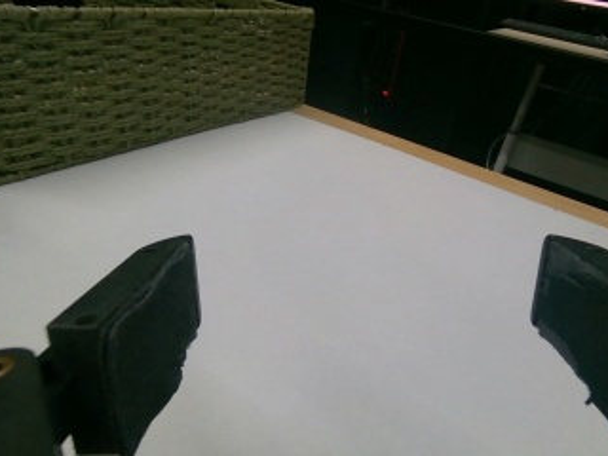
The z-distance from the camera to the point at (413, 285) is 11.0 inches.
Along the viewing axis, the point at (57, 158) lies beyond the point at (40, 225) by 2.2 inches.
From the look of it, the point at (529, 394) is 8.4 inches from the camera.
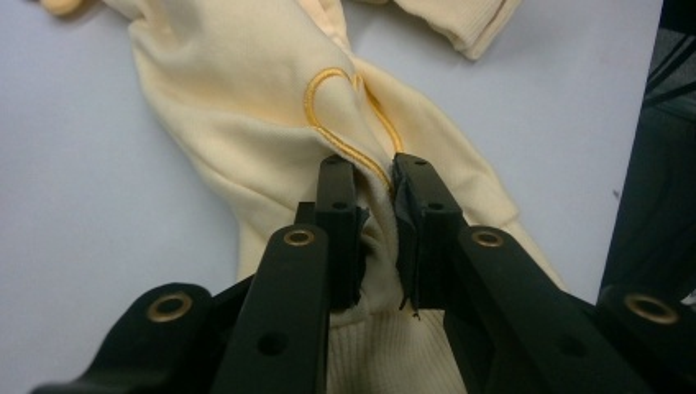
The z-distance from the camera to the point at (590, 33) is 6.9 inches.
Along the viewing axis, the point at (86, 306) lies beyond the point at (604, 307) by 1.9 inches.
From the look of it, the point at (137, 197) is 5.0 inches from the camera.
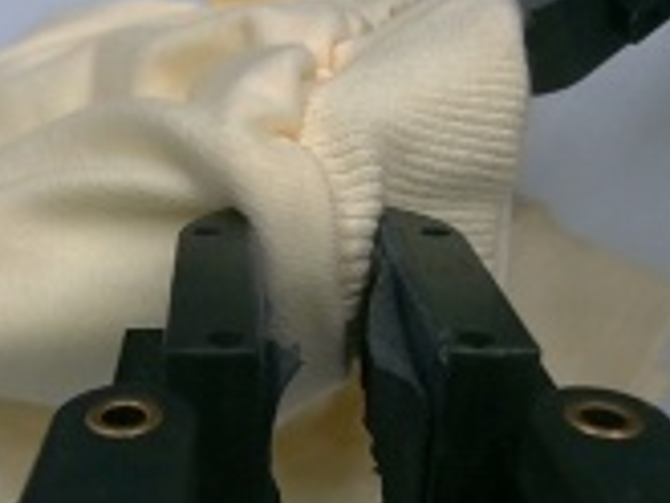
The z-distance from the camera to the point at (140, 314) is 4.5 inches.
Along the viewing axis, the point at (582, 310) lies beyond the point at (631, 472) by 5.6 inches.
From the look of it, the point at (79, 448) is 2.6 inches from the camera.
